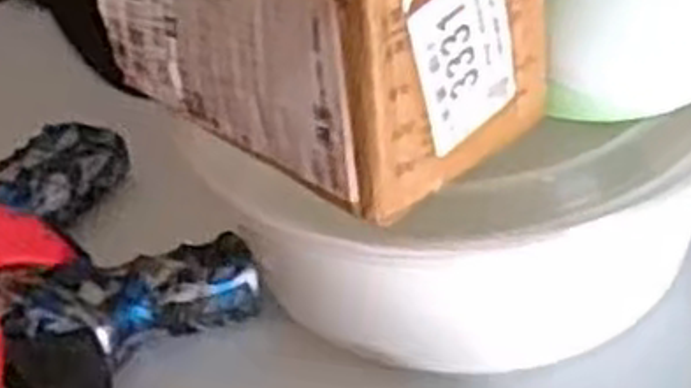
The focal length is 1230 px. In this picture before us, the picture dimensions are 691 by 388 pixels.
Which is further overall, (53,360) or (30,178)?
(30,178)

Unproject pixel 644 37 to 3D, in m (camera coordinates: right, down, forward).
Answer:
(0.110, -0.058, 0.443)

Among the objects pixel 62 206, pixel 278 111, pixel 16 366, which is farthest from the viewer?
pixel 62 206

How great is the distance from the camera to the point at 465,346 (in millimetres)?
491

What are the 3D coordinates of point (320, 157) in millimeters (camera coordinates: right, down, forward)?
(-8, -12, 403)

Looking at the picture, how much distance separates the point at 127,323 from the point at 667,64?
23.2cm

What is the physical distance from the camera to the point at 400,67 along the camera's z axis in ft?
1.234

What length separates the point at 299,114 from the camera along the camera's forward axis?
40.0 centimetres

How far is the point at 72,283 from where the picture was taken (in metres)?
0.503

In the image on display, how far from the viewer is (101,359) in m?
0.483

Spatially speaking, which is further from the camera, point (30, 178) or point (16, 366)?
point (30, 178)

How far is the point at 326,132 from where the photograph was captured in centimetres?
39.6

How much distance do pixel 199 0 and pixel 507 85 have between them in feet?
0.357

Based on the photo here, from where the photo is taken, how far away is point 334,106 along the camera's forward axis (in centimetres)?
38.9

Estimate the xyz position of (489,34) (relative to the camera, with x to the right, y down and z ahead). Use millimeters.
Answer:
(47, -53, 399)

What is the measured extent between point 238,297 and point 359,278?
5.1cm

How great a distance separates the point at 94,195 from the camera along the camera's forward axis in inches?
23.06

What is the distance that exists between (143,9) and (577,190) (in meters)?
0.171

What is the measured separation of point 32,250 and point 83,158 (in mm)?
71

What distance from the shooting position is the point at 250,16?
0.399 m

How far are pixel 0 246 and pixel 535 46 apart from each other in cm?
23.7

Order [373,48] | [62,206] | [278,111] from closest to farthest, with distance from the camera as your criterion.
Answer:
[373,48], [278,111], [62,206]
